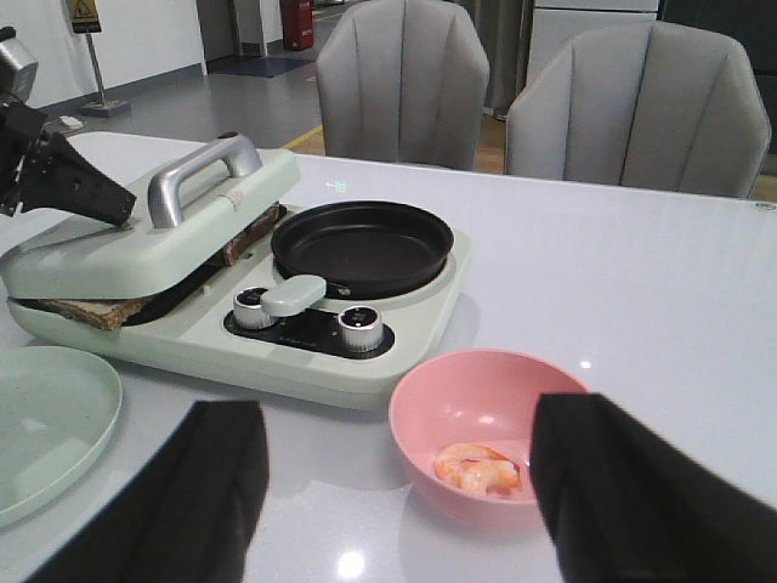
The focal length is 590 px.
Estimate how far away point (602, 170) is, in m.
1.270
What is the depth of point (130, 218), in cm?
47.6
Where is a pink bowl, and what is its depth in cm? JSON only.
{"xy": [476, 395], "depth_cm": 41.4}
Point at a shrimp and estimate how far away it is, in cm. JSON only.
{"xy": [468, 467], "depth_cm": 38.0}
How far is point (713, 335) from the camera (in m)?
0.536
